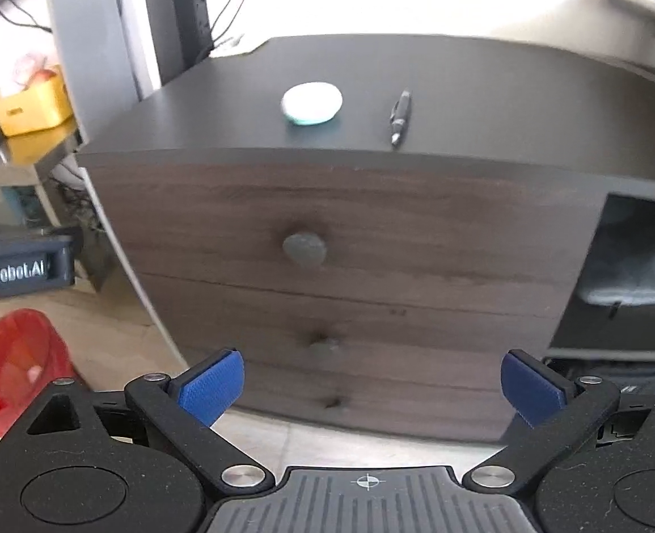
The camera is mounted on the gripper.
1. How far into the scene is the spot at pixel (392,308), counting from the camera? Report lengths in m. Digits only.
0.475
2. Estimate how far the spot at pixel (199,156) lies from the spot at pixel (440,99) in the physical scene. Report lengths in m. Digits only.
0.255
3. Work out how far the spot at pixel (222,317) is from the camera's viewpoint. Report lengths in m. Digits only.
0.578
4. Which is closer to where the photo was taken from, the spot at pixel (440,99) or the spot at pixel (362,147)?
spot at pixel (362,147)
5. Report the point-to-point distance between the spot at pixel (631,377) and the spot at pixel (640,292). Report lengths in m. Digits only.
0.154
